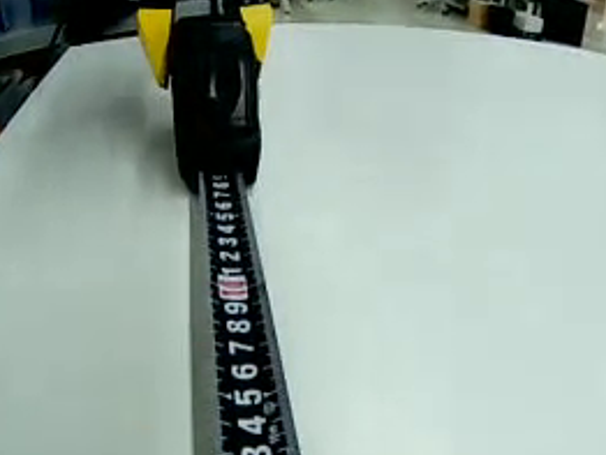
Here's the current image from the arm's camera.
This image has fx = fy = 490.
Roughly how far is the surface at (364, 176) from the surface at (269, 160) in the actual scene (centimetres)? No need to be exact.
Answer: Just about 6 cm.
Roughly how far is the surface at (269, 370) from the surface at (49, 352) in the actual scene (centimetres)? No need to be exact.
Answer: Just about 9 cm.
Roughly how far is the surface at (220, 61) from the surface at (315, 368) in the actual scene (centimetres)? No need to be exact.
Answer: Just about 16 cm.
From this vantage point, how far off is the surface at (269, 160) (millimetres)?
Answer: Its depth is about 289 mm.
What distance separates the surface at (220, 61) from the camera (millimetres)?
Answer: 235 mm, roughly.
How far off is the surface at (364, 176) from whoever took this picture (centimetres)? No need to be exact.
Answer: Around 28 cm.
